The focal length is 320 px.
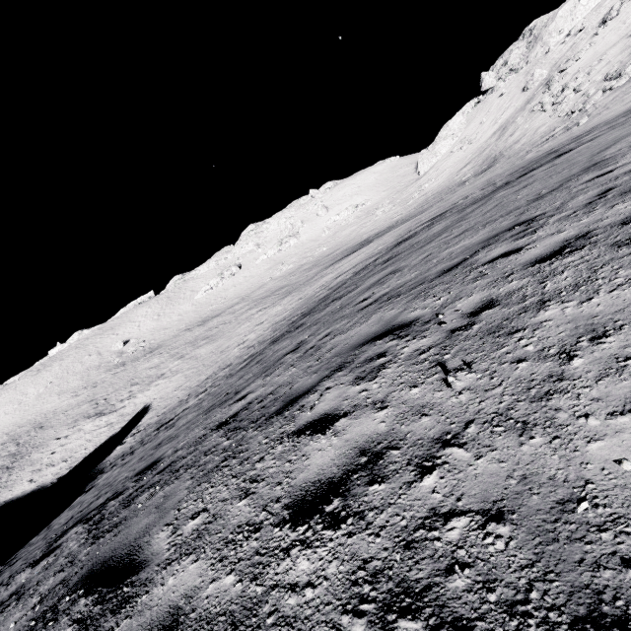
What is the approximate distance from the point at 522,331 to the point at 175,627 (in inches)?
136

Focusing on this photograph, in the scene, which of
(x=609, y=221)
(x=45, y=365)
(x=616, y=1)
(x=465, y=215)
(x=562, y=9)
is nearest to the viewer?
(x=609, y=221)

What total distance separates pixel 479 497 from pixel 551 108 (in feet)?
165

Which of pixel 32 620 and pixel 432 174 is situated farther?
pixel 432 174

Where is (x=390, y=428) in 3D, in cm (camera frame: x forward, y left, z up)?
(266, -64, -95)

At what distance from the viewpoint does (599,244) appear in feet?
12.0

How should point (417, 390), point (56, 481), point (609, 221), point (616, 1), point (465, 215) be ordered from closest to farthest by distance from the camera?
point (417, 390), point (609, 221), point (465, 215), point (56, 481), point (616, 1)

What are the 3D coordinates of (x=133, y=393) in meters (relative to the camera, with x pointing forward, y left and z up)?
(36.06, 20.79, -8.96)

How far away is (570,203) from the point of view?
5.96 metres

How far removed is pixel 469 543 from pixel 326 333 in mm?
6137

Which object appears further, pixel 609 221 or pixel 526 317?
pixel 609 221

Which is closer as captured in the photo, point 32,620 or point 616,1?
point 32,620

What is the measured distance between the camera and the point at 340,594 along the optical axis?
1657 mm

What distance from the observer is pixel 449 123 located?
63219mm

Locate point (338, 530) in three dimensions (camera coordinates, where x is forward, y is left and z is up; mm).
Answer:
(2020, -148, -1379)

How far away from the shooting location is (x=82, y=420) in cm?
3566

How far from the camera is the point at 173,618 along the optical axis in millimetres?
2115

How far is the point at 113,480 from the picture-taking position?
9578 millimetres

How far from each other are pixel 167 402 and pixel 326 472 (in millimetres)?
27790

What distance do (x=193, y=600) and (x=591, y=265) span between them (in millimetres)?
4557

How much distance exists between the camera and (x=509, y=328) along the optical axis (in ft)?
9.95

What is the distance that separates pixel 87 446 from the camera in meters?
28.4

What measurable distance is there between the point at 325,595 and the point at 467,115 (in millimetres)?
77232
